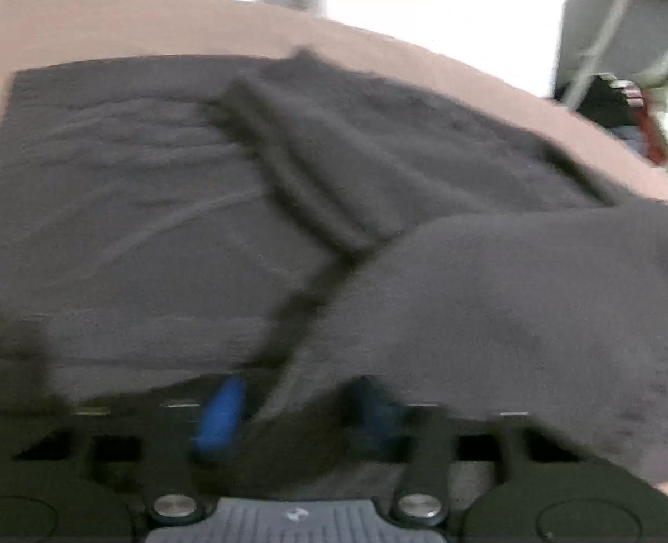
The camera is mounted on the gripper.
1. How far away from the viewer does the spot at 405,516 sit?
Roughly 2.3 in
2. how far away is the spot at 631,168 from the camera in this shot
Roughly 17.8 in
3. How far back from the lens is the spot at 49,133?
Roughly 7.5 in
